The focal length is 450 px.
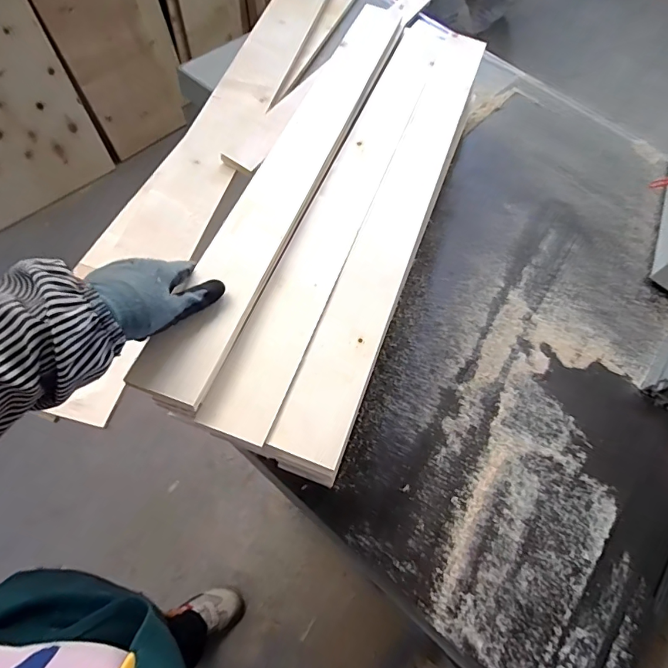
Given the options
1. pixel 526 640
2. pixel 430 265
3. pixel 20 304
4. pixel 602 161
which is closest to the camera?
pixel 20 304

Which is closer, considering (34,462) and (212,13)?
(34,462)

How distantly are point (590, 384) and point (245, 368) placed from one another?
498mm

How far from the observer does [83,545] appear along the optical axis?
1062 millimetres

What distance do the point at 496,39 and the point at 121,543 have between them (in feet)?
8.292

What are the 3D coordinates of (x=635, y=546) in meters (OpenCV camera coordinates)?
(0.365, 0.258, 0.542)

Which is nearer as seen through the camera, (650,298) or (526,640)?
(526,640)

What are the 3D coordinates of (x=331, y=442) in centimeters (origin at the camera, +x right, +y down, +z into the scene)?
(-0.3, 10.3, 42.5)

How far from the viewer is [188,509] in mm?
1149

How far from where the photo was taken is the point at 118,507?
111.1cm

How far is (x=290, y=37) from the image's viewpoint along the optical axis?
2.822 feet

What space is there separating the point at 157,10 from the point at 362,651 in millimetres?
1807

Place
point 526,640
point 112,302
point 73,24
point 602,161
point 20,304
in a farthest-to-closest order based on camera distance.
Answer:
point 73,24
point 602,161
point 526,640
point 112,302
point 20,304

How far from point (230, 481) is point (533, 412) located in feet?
2.758

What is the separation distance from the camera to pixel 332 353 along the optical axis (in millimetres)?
472

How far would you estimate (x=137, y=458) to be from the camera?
3.782 feet

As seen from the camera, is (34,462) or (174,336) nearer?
(174,336)

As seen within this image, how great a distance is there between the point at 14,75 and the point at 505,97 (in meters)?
1.163

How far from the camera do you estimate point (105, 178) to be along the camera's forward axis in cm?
142.3

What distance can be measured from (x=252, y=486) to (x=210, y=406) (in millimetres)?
830

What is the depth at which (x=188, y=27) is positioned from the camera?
1470 millimetres

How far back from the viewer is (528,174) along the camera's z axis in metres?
0.835

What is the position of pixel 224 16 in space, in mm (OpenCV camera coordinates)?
(-371, -1077, 1515)
